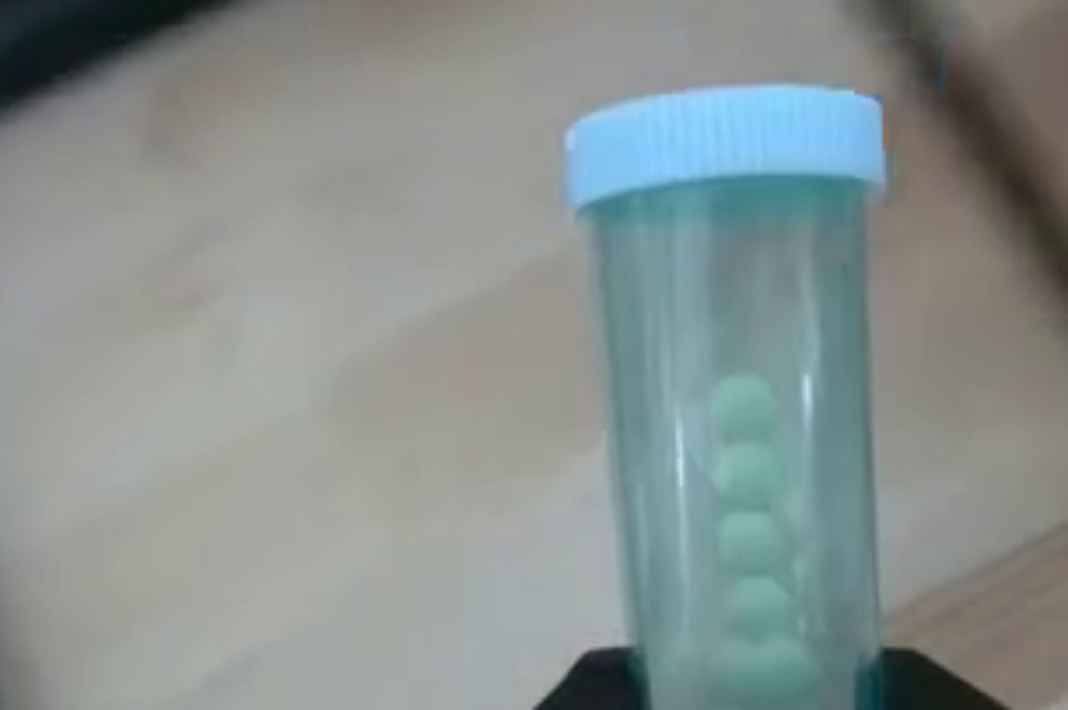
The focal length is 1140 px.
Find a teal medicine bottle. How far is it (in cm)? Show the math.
Location: (726, 180)
Opposite edges: (614, 479), (870, 479)
Size in pixels = 870 − 614 = 256 px
Physical size ≈ 2.2 cm
Distance from the camera = focal length × physical size ÷ size in pixels = 1140 × 2.2 ÷ 256 = 9.8 cm
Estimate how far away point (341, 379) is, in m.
0.241
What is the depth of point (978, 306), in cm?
24.0
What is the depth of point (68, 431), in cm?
24.0
